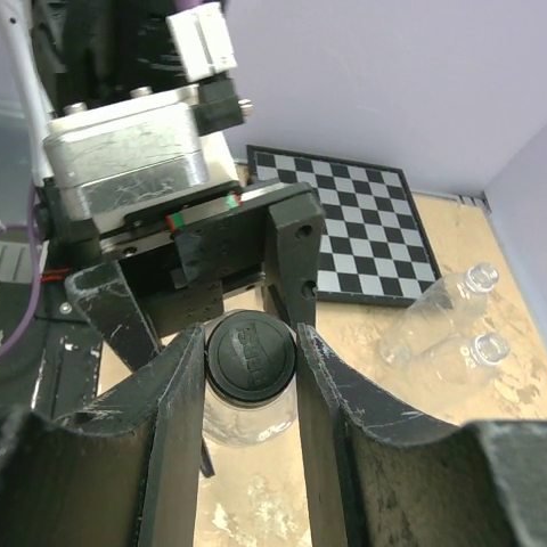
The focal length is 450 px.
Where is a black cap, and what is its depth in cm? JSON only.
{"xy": [251, 347], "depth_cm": 12.8}
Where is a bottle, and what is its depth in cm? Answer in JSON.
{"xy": [456, 299], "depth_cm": 51.5}
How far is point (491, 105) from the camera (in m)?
0.787
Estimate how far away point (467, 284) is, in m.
0.501
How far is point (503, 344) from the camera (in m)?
0.440
